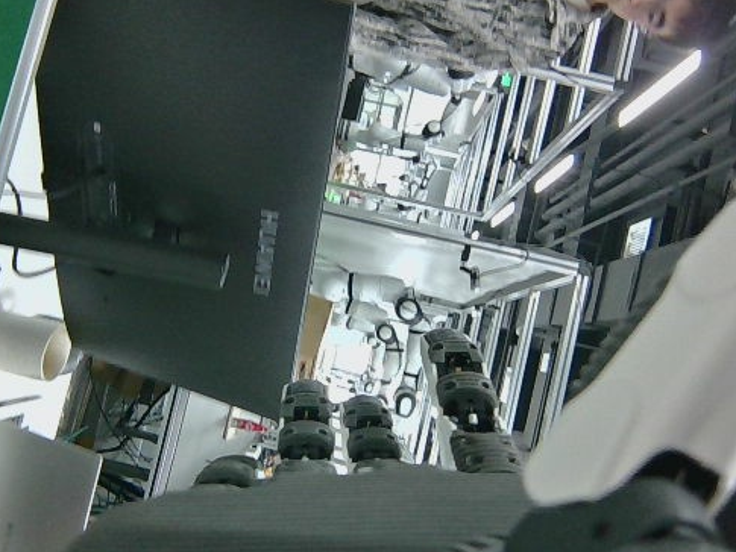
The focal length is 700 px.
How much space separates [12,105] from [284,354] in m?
0.533

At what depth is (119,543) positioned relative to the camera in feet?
0.330

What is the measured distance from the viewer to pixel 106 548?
0.327 feet

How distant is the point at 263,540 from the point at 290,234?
0.632 metres

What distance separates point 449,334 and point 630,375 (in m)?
0.165

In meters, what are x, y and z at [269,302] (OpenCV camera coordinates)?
(-0.110, 0.030, 0.779)

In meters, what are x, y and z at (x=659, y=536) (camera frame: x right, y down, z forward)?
(0.032, 0.028, 0.077)

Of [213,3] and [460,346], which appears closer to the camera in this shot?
[460,346]

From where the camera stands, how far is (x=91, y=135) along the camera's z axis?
2.376 feet

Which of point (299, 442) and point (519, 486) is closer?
point (519, 486)

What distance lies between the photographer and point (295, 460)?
0.667 feet

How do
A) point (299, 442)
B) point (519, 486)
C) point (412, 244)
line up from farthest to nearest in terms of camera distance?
point (412, 244)
point (299, 442)
point (519, 486)

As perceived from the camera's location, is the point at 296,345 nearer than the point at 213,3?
No

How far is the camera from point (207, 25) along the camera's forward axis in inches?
25.05

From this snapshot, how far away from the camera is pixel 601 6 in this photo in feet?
4.888

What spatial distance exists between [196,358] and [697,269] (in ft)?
2.685

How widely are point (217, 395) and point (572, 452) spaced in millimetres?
845

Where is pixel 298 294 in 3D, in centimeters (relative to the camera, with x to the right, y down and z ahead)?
(-7.6, 2.1, 76.4)

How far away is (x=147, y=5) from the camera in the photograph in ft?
2.105

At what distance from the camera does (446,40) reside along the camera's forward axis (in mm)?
1500

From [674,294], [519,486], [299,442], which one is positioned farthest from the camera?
[299,442]

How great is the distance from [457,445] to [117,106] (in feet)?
2.015

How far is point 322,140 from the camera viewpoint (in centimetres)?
66.5
